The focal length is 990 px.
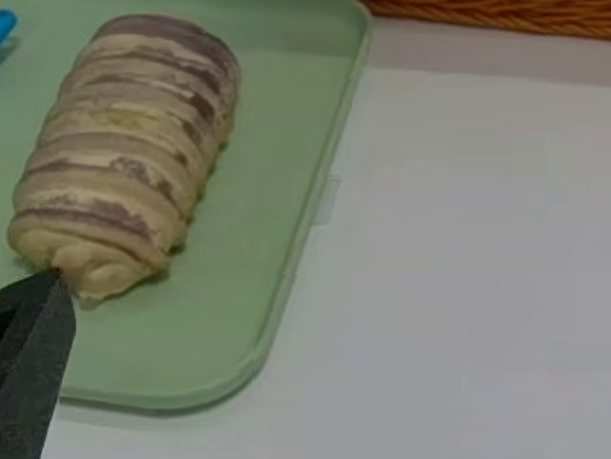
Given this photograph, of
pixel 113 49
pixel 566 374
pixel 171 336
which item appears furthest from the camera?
pixel 113 49

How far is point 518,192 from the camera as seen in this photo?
1.333 feet

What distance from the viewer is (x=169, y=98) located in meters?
0.395

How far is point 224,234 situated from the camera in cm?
39.2

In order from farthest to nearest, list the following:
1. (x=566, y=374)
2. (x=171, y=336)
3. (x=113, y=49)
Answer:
(x=113, y=49)
(x=171, y=336)
(x=566, y=374)

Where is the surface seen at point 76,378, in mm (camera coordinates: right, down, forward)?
(-78, 52, 340)

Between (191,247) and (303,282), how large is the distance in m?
0.048

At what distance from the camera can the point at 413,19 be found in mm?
513

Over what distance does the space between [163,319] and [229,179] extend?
8.2 centimetres

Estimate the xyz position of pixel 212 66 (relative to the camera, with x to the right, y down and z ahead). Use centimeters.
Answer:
(-3.8, -6.7, 42.4)

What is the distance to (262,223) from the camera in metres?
0.396

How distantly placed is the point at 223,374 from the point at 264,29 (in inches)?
9.02

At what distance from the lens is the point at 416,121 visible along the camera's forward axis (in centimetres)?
44.7

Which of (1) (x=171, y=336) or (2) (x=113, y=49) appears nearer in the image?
(1) (x=171, y=336)

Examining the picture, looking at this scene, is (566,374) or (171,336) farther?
(171,336)

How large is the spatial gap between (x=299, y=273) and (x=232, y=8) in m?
0.195

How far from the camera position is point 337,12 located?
505 mm

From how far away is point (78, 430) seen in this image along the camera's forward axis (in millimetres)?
326

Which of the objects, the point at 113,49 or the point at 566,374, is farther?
the point at 113,49

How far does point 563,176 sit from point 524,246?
47 mm

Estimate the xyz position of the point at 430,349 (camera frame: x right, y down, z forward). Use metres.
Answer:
(0.044, 0.042, 0.343)

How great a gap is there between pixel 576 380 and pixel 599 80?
0.614ft

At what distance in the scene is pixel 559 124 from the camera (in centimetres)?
44.0
